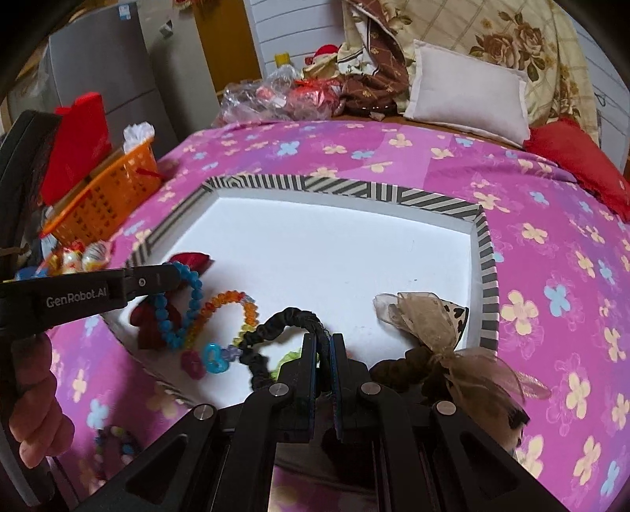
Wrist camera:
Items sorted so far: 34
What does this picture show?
It shows a black gripper over a white tray of hair accessories and beaded bracelets on a purple floral cloth.
How far is point 178,136 from where the picture was taken? Reply in plain English.
The camera depth at point 178,136 is 127.8 cm.
what is distance of point 459,175 to the camera
Reply in plain English.
Measured from the camera, point 459,175 is 26.7 cm away.
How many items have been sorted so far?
So far, 34 items have been sorted.
Which object, the black scrunchie seen at 272,335 or the brown organza bow scrunchie seen at 428,327, has more distance to the camera? Reply in plain English.
Of the black scrunchie seen at 272,335 and the brown organza bow scrunchie seen at 428,327, the one farther from the camera is the black scrunchie.
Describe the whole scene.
A black gripper reaches over a white tray with a striped rim, which holds beaded bracelets and hair accessories and sits on a purple floral cloth. An orange basket is to the left, and a white pillow, a red cushion and some plastic-wrapped items are at the back. Part of a hand shows at the left edge, near an arm marked GenRobot.AI.
